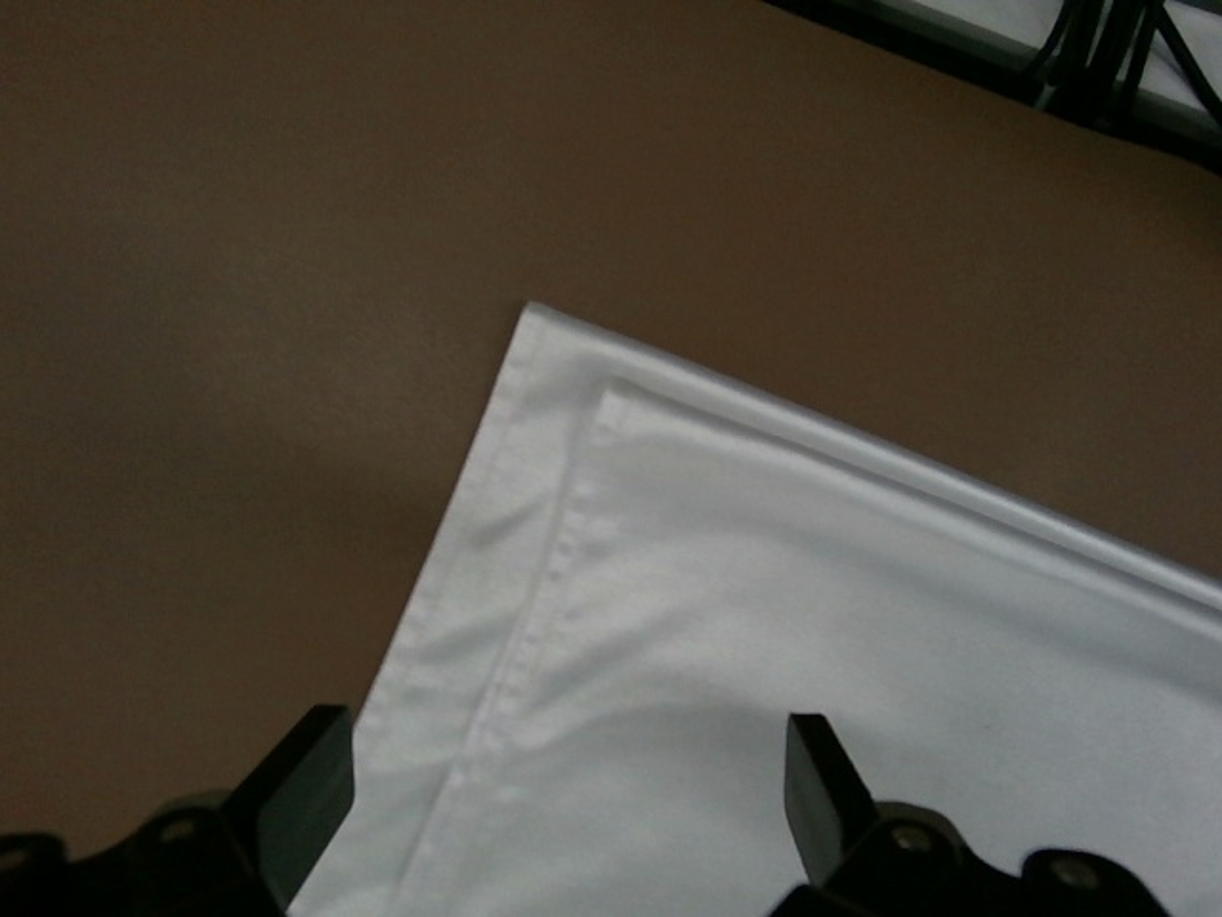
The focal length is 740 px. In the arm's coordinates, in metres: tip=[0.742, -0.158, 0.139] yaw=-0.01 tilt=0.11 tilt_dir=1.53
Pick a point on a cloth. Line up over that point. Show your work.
Cloth: pixel (676, 562)
Where the gripper would land: (591, 626)
Error right in the picture ≈ 0.036 m
Error up in the picture ≈ 0.025 m
Picture right, in the arm's axes = (cos(yaw), sin(yaw)) = (cos(-0.01), sin(-0.01)) = (1.000, -0.010)
Picture up, in the arm's axes = (-sin(yaw), cos(yaw)) = (0.010, 1.000)
Move = error right · picture right + error up · picture up = 0.036 · (1.000, -0.010) + 0.025 · (0.010, 1.000) = (0.036, 0.025) m
Goal = tip + move = (0.742, -0.158) + (0.036, 0.025) = (0.778, -0.133) m
Distance to move = √(0.036² + 0.025²) = 0.044 m
Lined up to begin with (within 0.02 m)? 0.044 ≥ 0.02, so no
